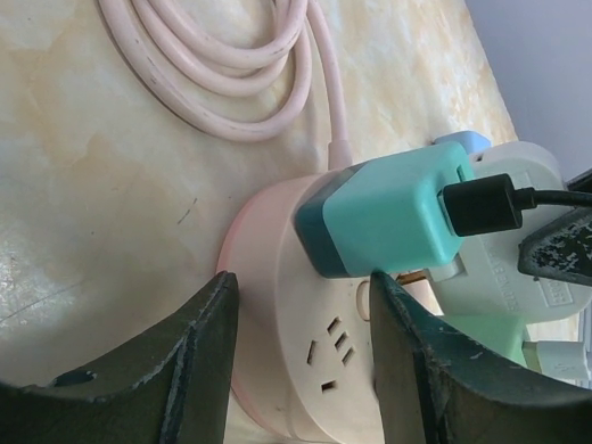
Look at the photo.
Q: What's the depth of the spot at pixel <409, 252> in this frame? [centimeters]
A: 13.5
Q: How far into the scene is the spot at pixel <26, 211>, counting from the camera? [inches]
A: 4.9
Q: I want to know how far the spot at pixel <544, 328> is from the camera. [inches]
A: 17.4
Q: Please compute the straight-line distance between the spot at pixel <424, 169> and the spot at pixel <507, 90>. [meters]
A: 0.440
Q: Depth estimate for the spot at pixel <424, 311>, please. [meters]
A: 0.108
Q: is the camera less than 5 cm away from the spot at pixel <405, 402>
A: no
